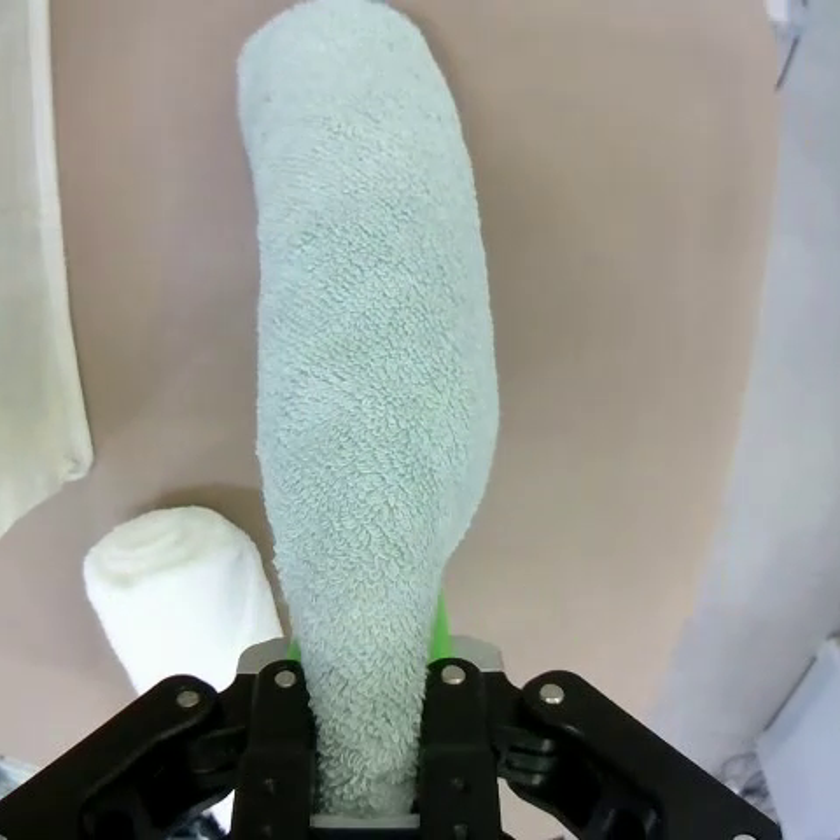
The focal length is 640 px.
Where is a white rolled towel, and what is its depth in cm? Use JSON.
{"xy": [181, 595], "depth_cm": 26.7}
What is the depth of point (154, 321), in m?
0.283
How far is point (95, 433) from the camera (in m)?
0.314
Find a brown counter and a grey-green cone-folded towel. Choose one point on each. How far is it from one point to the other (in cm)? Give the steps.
Brown counter: pixel (601, 350), depth: about 26.3 cm
Grey-green cone-folded towel: pixel (368, 350), depth: about 12.6 cm
Offset across the image: about 10.6 cm
Depth offset = 26.3 - 12.6 = 13.7 cm
Straight-line distance = sqrt(offset across the image^2 + depth offset^2) = sqrt(10.6^2 + 13.7^2) = 17.3 cm
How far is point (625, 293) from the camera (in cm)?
25.1
